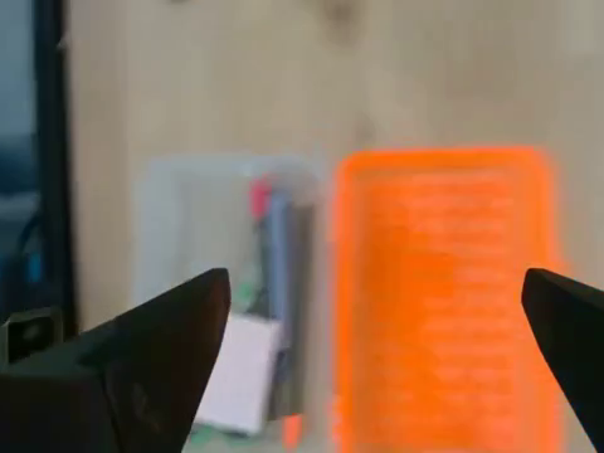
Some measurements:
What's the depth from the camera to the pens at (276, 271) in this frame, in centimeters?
28.3 centimeters, roughly.
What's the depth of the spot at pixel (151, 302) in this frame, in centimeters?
9.1 centimeters, roughly.
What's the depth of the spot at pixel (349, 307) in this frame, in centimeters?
28.2 centimeters, roughly.
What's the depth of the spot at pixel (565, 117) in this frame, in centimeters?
27.1 centimeters, roughly.
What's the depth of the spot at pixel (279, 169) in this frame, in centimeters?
29.6 centimeters, roughly.
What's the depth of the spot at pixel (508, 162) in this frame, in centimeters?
27.4 centimeters, roughly.
